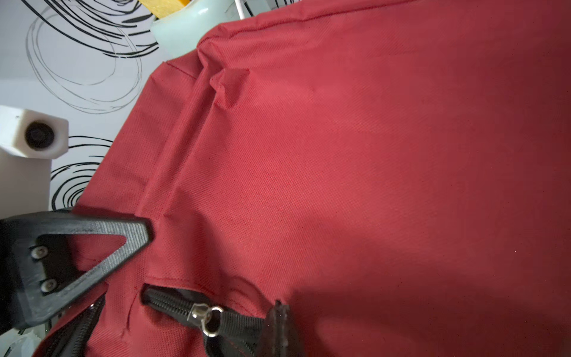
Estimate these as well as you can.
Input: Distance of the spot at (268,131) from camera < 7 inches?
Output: Yes
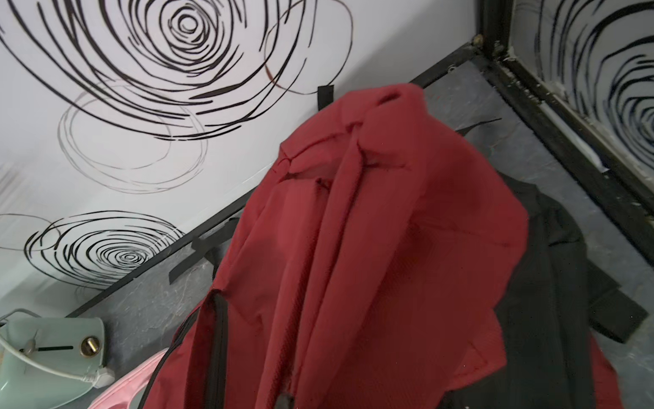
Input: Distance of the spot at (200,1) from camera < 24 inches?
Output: Yes
